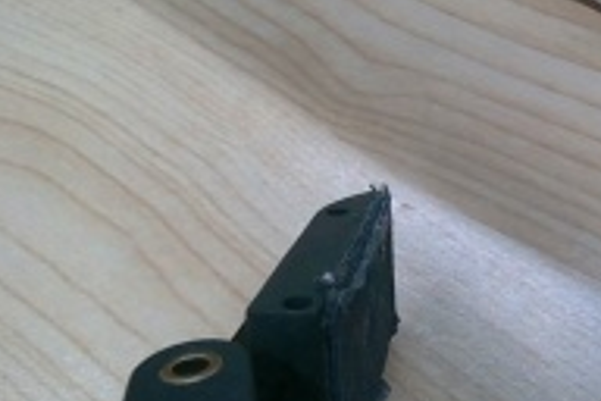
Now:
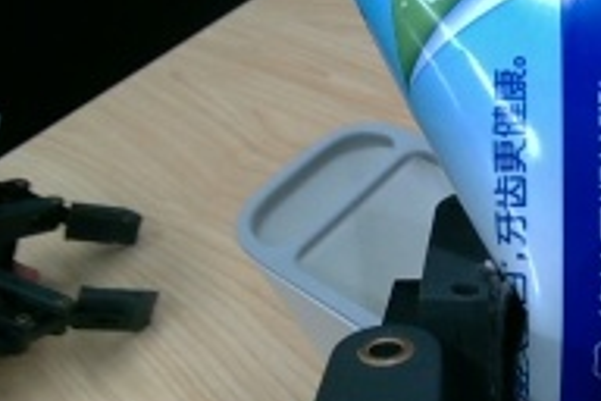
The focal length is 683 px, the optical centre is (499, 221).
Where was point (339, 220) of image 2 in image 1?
out of view
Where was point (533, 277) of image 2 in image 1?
moved
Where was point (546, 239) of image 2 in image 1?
moved
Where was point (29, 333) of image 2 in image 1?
out of view
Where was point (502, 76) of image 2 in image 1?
moved
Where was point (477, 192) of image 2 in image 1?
moved
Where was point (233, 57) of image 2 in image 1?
out of view
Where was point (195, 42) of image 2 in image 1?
out of view
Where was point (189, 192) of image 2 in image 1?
out of view
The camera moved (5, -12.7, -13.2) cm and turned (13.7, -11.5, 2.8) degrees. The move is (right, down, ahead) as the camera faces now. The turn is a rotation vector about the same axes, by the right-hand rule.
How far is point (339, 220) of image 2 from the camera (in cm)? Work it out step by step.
Same point in image 1: out of view, so can't triangulate
Estimated depth: about 25.1 cm
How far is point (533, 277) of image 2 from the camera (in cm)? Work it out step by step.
Same point in image 1: it moved, so can't triangulate
Estimated depth: about 8.1 cm
